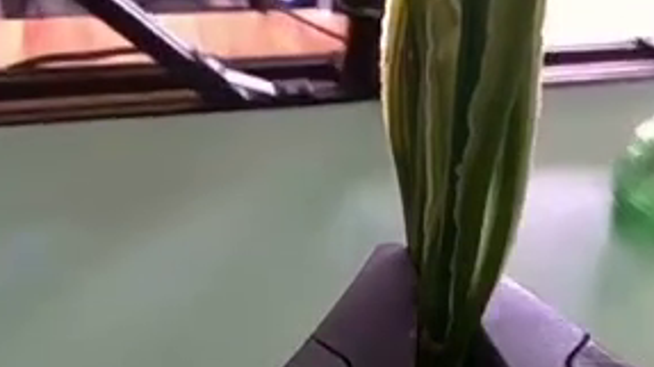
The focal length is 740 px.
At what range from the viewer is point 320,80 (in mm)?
674

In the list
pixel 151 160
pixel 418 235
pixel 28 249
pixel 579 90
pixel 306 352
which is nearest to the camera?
pixel 306 352

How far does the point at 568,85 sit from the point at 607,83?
49mm

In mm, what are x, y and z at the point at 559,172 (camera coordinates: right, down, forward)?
(201, -10, 628)

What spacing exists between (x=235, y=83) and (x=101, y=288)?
0.709ft

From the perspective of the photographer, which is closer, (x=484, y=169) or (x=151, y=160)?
(x=484, y=169)

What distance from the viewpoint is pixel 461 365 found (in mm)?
85

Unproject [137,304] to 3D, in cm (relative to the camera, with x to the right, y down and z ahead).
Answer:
(-12.0, 7.7, 48.3)

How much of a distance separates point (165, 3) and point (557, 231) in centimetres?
183.1

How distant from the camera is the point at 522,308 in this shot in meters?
0.082

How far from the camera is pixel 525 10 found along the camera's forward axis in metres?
0.082

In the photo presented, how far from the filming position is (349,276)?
0.517 m

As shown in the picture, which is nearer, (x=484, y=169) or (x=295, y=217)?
(x=484, y=169)

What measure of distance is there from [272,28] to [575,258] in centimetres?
38.4

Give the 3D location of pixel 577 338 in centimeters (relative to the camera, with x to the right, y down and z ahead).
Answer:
(2.5, 1.6, 7.4)

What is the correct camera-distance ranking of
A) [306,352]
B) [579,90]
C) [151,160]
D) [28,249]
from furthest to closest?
[579,90] > [151,160] > [28,249] > [306,352]

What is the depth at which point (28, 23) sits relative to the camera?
2.336ft

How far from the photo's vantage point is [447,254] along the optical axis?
0.091 metres

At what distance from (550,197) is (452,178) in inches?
21.22

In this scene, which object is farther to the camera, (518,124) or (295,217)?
(295,217)

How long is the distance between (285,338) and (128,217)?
150mm

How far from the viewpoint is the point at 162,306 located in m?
0.483

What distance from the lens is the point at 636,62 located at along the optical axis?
76.9cm
